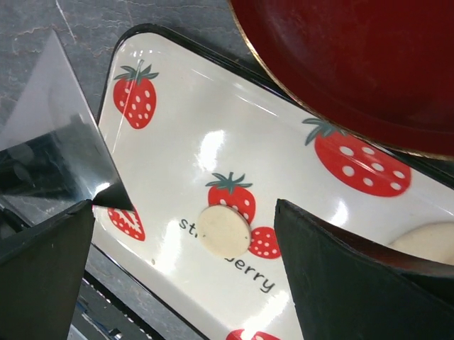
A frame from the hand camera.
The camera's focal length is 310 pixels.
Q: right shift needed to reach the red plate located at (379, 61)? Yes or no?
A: yes
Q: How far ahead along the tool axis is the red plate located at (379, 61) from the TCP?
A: Still 9.3cm.
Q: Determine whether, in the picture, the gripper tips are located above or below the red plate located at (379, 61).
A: The gripper tips appear below the red plate located at (379, 61) in the picture.
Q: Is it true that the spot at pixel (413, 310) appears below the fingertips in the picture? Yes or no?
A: Yes.
